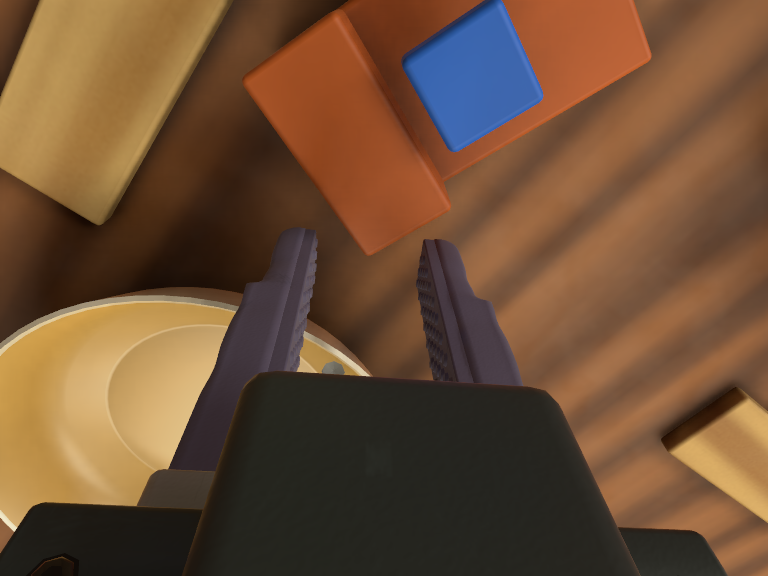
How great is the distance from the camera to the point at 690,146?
0.626 ft

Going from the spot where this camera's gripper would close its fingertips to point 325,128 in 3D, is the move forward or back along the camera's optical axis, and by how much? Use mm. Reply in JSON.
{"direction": "back", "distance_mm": 31}

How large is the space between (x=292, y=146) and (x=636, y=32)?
103mm

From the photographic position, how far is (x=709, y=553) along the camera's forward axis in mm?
62

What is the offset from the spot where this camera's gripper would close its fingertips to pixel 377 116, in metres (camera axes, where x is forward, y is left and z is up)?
(-0.033, -0.003, 0.035)

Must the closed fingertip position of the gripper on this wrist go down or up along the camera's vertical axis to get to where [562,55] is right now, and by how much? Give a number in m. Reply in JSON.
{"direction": "up", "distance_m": 0.058}

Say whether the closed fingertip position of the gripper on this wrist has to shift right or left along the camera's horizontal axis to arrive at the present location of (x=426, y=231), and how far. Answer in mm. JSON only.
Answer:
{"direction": "right", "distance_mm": 22}

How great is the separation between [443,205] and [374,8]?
0.058m

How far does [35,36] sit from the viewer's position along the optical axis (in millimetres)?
161

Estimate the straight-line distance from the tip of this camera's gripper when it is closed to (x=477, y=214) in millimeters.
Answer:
57

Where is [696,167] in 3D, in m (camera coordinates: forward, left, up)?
(0.195, -0.117, 0.045)

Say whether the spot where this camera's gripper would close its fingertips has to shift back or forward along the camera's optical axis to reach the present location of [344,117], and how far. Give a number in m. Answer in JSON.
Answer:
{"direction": "back", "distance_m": 0.033}

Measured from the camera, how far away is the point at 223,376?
9.7 cm

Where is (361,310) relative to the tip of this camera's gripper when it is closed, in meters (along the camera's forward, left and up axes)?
(0.056, 0.005, -0.020)

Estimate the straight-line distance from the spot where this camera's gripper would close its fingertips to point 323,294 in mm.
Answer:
57

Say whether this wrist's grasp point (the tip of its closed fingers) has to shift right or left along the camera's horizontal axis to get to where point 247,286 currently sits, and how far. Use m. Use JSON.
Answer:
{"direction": "left", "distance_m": 0.028}

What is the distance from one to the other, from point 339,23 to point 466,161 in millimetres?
60

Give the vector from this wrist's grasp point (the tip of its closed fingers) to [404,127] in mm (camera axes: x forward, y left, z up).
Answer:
(-30, -11, 33)

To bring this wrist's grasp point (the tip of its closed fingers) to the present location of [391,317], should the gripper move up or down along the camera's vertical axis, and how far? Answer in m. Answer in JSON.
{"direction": "down", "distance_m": 0.023}

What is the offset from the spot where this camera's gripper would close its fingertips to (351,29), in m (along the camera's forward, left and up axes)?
(-0.033, 0.003, 0.057)
